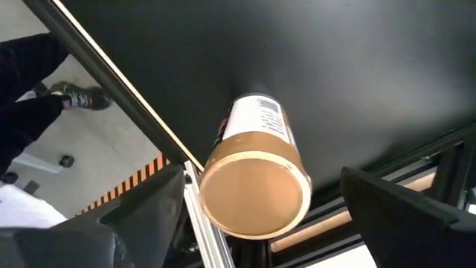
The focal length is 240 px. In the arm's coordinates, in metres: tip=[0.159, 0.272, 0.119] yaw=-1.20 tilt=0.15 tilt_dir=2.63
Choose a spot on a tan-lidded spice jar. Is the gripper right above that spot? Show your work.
Tan-lidded spice jar: pixel (256, 182)
Spot straight below the gripper: (265, 166)
Error right in the image ≈ -0.004 m
Error up in the image ≈ -0.010 m
Image right, in the arm's axes = (cos(yaw), sin(yaw)) = (cos(-1.20), sin(-1.20)) = (0.362, -0.932)
Image up, in the arm's axes = (-sin(yaw), cos(yaw)) = (0.932, 0.362)
Move = error right × image right + error up × image up = -0.004 × (0.362, -0.932) + (-0.010) × (0.932, 0.362) = (-0.011, 0.000) m
Goal = tip + move = (0.159, 0.272) + (-0.011, 0.000) = (0.148, 0.272) m
Distance to move = √((-0.011)² + 0.000²) = 0.011 m
Lined up (within 0.02 m)? 0.011 < 0.02, so yes
